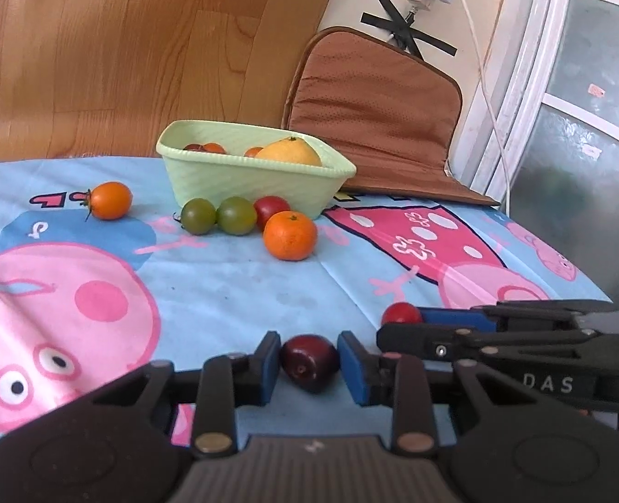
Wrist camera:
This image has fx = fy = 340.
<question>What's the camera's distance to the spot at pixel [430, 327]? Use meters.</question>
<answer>~0.162 meters</answer>
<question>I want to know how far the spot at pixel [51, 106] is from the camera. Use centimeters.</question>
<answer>~32.9 centimeters</answer>
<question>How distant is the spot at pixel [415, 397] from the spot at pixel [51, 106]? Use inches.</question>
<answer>~19.8 inches</answer>
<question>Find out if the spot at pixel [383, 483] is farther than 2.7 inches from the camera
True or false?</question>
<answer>false</answer>
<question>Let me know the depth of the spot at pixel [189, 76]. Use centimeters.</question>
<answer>~40.6 centimeters</answer>
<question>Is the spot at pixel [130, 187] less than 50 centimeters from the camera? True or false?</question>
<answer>true</answer>
